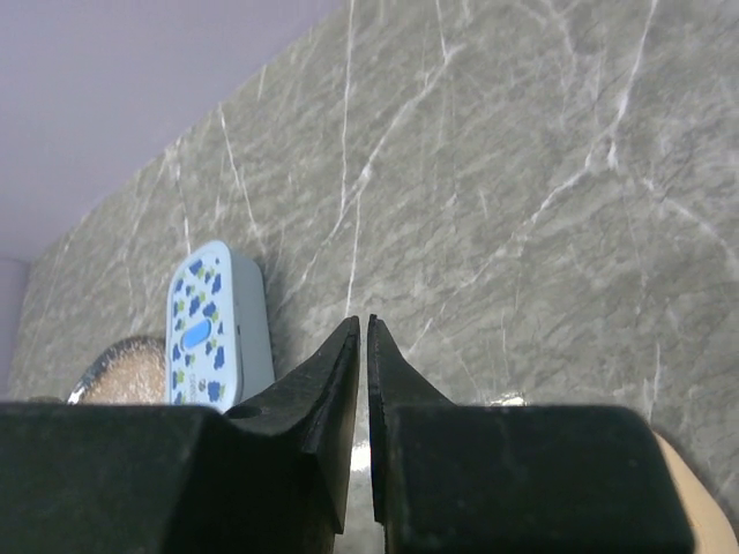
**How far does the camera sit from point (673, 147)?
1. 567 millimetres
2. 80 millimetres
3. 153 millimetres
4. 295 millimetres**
4

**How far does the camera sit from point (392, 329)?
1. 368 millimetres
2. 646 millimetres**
1

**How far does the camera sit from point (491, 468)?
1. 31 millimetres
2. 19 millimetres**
1

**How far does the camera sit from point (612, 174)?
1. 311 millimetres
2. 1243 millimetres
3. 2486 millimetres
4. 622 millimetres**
1

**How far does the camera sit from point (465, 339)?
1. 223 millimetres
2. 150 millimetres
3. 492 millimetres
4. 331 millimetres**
4

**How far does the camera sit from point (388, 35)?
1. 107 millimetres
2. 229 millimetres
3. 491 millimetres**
3

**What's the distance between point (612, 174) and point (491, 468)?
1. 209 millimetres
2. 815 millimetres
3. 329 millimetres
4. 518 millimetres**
3

